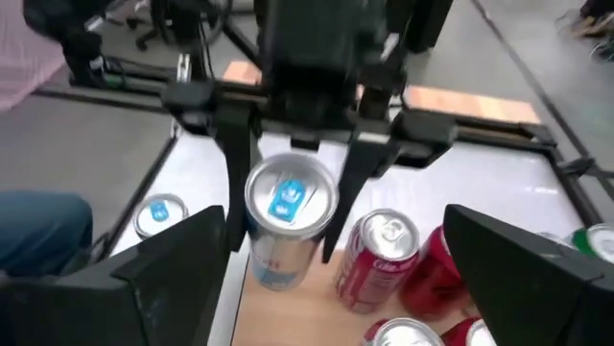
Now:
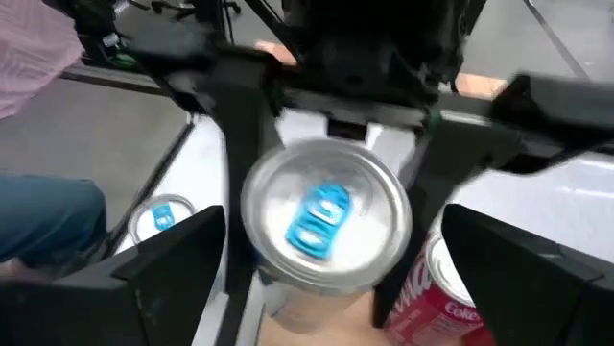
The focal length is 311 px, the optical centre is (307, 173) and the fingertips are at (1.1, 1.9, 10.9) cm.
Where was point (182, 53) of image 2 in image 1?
[197, 103]
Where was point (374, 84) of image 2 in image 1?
[316, 120]
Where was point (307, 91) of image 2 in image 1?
[275, 120]
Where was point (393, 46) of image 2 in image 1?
[327, 97]
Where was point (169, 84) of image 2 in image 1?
[182, 118]
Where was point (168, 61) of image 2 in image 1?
[185, 107]
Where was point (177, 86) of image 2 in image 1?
[187, 119]
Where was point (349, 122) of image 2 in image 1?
[304, 140]
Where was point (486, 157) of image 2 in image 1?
[381, 160]
